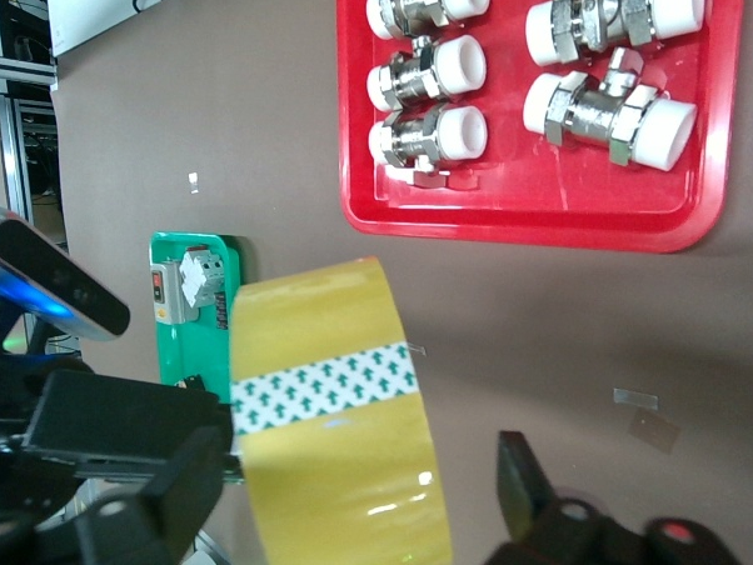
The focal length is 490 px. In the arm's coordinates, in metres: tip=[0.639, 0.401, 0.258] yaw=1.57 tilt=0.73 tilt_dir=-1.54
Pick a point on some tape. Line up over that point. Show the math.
Tape: pixel (332, 466)
Going straight down, the gripper lands at: (365, 443)
Gap right in the picture: about 0.004 m
Gap up in the picture: about 0.001 m
Picture right, in the arm's axes = (cos(yaw), sin(yaw)) = (cos(1.57), sin(1.57)) = (0.001, 1.000)
Picture up, in the arm's axes = (-sin(yaw), cos(yaw)) = (-1.000, 0.001)
Move = gap right * picture right + gap up * picture up = 0.004 * (0.001, 1.000) + 0.001 * (-1.000, 0.001) = (-0.001, 0.004) m
Target = tip + move = (0.639, 0.401) + (-0.001, 0.004) = (0.638, 0.405) m
Distance to move = sqrt((-0.001)^2 + 0.004^2) = 0.004 m
Lined up already (within 0.02 m)? 0.004 < 0.02, so yes
